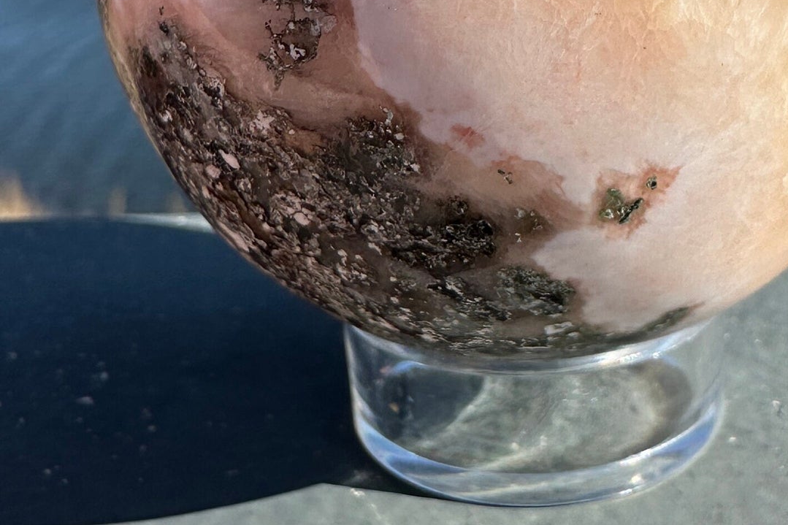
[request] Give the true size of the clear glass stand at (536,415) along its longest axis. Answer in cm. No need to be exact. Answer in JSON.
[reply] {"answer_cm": 3}
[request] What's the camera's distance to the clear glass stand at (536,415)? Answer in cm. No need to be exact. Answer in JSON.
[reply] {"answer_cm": 18}
